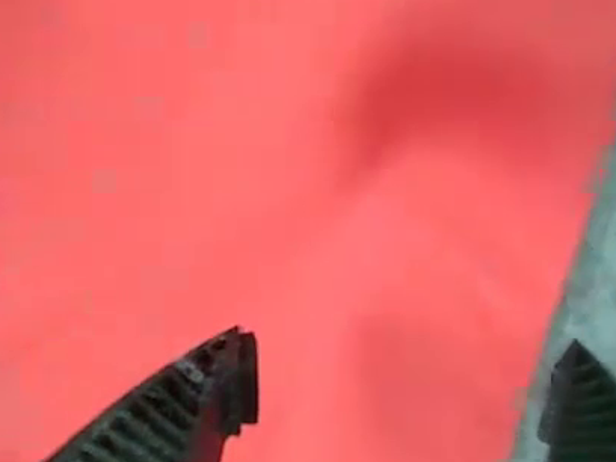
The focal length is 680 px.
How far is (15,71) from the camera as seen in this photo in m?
0.170

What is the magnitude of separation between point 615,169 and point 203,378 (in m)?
0.113

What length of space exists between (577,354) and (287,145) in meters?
0.084

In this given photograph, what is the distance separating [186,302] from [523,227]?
0.299 feet

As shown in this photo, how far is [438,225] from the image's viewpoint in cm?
17.5

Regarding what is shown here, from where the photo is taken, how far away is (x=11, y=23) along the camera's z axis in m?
0.166

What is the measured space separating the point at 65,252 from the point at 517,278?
12.0cm

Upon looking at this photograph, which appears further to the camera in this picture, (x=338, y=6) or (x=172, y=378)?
(x=338, y=6)

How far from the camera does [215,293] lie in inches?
7.31

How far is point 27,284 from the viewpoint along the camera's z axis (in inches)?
7.34

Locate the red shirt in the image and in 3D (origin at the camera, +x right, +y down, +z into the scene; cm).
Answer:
(264,175), at (-1.1, -1.4, 17.2)

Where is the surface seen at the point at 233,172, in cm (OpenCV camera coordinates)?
(-1.9, -1.5, 17.3)

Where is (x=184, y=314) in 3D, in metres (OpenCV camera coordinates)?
(-0.034, 0.023, 0.188)

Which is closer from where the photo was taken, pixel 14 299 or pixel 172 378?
pixel 172 378

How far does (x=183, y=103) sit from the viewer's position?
6.70 inches

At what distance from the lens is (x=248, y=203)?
0.175m

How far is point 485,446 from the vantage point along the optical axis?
19.7 centimetres

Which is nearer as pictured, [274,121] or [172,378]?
[172,378]
